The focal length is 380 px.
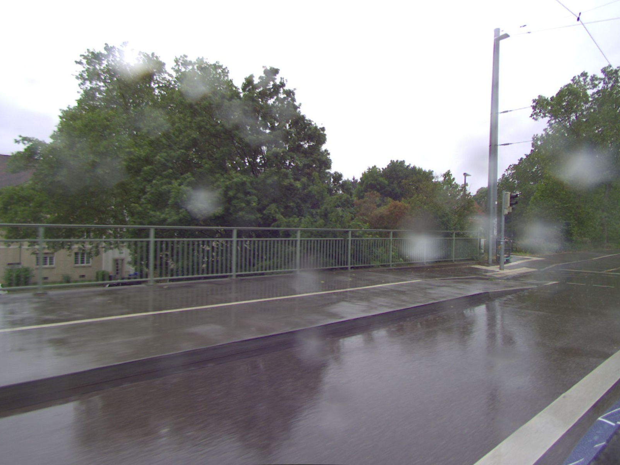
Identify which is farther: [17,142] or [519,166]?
[519,166]

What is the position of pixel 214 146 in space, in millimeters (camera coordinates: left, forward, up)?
(5111, 20528, 4449)

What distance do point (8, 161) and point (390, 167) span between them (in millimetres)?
43405

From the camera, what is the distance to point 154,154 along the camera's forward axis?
17.8 m

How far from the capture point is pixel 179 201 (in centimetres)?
1474

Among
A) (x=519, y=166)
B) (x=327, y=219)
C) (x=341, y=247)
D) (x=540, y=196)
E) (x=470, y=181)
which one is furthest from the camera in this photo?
(x=519, y=166)

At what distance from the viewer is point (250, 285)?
8.89 metres

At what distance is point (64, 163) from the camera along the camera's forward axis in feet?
93.8

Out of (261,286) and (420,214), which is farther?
(420,214)

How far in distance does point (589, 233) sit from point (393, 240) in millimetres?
30611

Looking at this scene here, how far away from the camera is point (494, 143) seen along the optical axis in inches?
798

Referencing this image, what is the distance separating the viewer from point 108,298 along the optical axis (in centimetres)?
809

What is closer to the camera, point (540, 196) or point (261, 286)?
point (261, 286)

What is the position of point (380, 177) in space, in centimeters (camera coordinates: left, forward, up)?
(-954, 5233, 714)

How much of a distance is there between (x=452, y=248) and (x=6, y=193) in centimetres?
2819

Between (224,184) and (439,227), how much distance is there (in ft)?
31.8

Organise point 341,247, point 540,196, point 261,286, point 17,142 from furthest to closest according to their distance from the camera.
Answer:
point 540,196 > point 17,142 > point 341,247 > point 261,286

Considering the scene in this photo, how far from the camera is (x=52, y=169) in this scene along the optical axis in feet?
77.2

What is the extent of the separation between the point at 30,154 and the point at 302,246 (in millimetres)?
21119

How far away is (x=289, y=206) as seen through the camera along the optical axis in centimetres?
1516

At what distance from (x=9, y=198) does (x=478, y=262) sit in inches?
1187

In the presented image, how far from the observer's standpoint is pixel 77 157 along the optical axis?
2462 centimetres

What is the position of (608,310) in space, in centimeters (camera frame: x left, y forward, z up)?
(-588, 774, -148)
